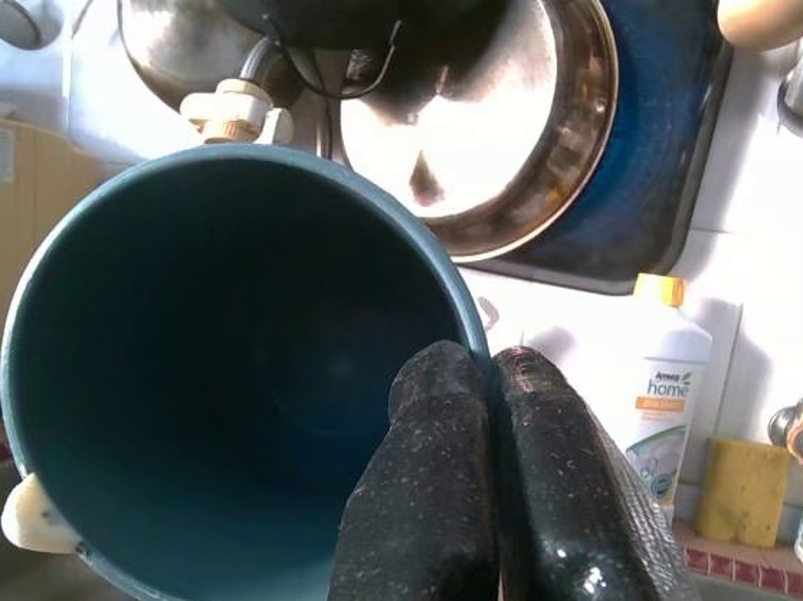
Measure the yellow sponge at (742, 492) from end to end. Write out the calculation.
Real size ≈ 9.1 cm
Edge pixels: (734, 541), (752, 442)
Size in the image = √((752 − 734)² + (541 − 442)²) = 101 px
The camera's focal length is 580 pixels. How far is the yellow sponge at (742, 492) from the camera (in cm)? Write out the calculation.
Distance = focal length × real size ÷ size in the image = 580 × 9.1 ÷ 101 = 52.3 cm
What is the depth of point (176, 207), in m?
0.12
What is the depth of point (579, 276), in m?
0.53
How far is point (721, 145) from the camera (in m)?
0.52
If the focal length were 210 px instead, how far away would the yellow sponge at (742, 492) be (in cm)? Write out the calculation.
Distance = focal length × real size ÷ size in the image = 210 × 9.1 ÷ 101 = 18.9 cm
